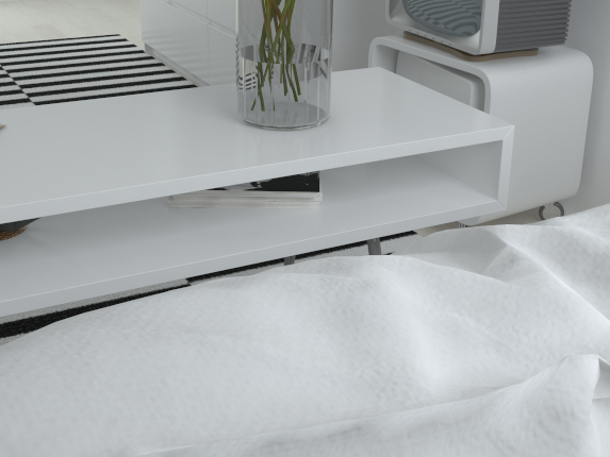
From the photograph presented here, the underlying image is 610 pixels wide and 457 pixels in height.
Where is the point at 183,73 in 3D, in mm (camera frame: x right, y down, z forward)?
(-502, -641, 3887)

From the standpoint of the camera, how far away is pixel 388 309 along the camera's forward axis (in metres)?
0.29

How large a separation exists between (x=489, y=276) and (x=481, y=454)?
8 centimetres

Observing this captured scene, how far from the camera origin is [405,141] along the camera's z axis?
1.53 metres

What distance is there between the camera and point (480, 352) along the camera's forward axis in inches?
11.8

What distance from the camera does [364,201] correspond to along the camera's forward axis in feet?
5.43

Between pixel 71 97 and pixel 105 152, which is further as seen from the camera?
pixel 71 97

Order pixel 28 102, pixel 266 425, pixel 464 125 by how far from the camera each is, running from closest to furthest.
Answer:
pixel 266 425 < pixel 464 125 < pixel 28 102

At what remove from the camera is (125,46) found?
4.32m

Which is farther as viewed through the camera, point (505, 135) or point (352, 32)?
point (352, 32)

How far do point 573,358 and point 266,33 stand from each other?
1279 millimetres

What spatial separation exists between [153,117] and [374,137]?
0.39 metres

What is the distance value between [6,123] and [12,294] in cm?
38

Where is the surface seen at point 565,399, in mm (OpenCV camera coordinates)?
(76, 50, 276)

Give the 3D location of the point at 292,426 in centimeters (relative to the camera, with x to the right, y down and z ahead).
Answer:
(0, 5, 23)

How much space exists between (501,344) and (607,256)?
0.06 meters

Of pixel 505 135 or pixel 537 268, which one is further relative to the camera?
pixel 505 135

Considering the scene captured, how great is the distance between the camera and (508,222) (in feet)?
8.28

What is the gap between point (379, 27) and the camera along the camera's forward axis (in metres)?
2.87

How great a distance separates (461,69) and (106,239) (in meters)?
1.05

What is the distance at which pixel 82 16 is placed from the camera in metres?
4.93

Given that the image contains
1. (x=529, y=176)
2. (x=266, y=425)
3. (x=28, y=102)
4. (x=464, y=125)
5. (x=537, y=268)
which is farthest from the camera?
(x=28, y=102)

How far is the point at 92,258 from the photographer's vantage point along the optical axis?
1.43 m
